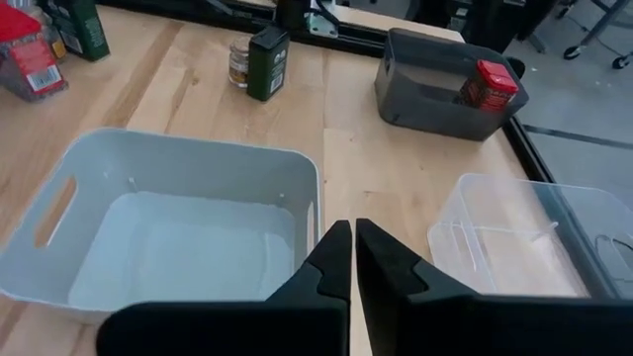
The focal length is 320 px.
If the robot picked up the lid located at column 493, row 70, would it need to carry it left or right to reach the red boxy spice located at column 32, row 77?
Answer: Left.
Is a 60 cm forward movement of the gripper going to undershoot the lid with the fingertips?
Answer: No.
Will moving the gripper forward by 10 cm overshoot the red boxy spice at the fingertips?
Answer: No.
